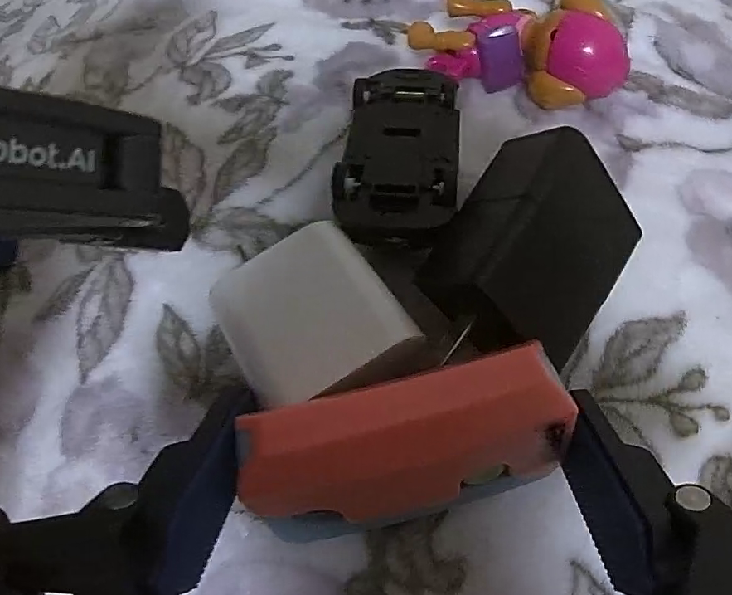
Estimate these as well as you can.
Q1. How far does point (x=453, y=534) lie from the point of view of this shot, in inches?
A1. roughly 5 inches

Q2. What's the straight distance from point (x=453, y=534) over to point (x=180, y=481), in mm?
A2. roughly 71 millimeters

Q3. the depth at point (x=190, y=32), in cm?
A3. roughly 23 centimeters

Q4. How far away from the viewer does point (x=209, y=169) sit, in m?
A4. roughly 0.18 meters

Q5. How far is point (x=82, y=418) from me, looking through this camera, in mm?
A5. roughly 142 millimeters

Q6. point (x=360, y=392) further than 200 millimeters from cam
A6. no

